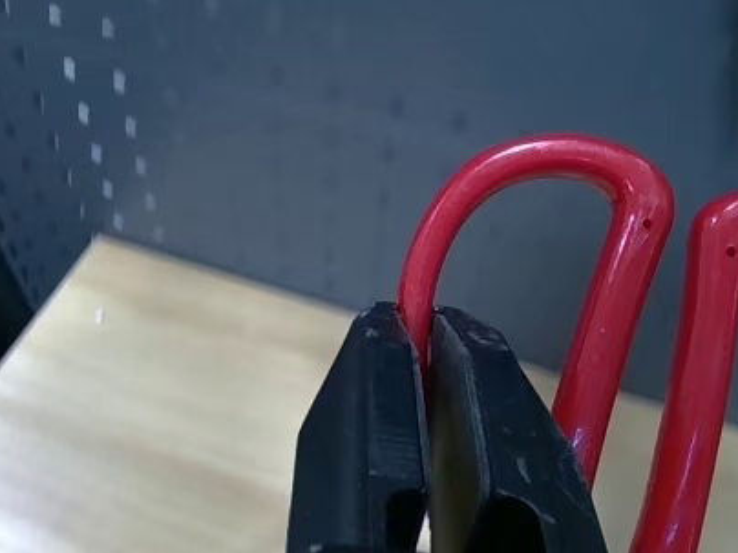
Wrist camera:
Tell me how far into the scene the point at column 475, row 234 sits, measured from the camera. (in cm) 29.8cm from the camera.
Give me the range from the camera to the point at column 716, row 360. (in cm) 10.8cm.
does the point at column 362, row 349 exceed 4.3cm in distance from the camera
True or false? True.
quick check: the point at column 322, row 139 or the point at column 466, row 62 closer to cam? The point at column 466, row 62 is nearer the lens.
